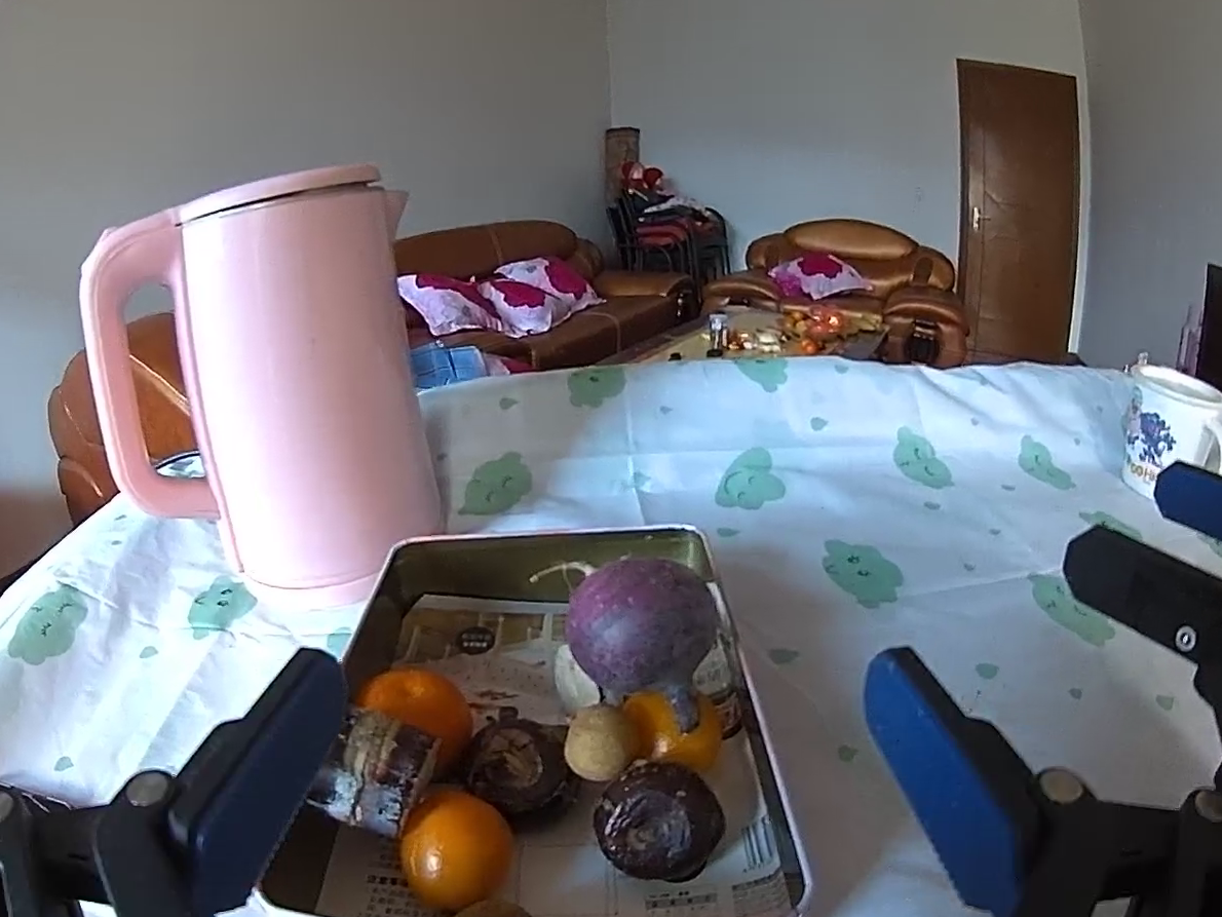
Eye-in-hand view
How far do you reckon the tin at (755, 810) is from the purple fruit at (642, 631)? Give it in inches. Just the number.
3.1
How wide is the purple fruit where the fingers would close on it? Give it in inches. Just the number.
1.9
